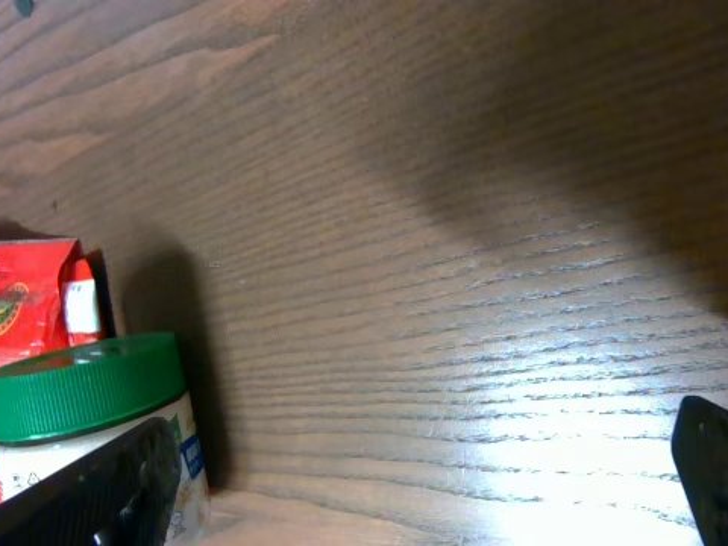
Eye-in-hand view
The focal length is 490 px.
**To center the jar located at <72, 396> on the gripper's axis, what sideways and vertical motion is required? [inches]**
left: 4.6 in, then down: 1.5 in

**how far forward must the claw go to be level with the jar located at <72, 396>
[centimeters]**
about 6.1 cm

